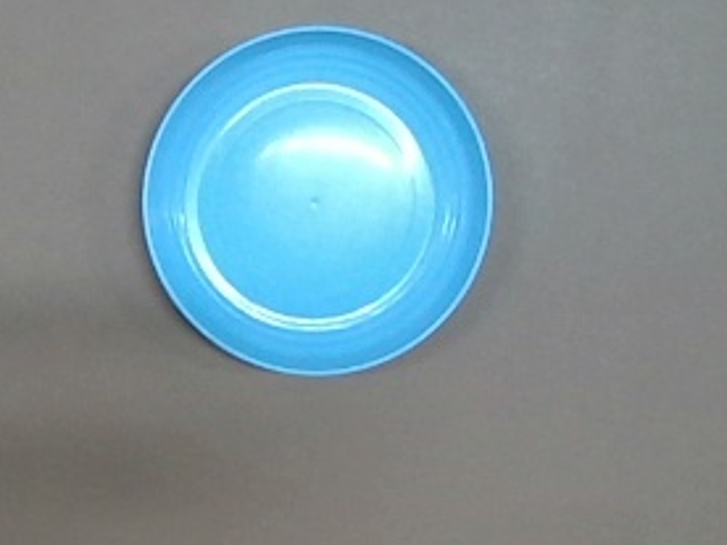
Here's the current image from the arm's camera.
### Tell me the distance from the viewpoint to the blue plate at pixel (320, 198).
[1] 107 cm [2] 192 cm [3] 60 cm
[3]

### What's the z-distance of the spot at (185, 64) from the camera?
[1] 26 cm [2] 59 cm [3] 39 cm
[2]

### What's the distance between the spot at (322, 32) and the spot at (628, 196)?
[1] 13 cm [2] 20 cm [3] 33 cm
[2]

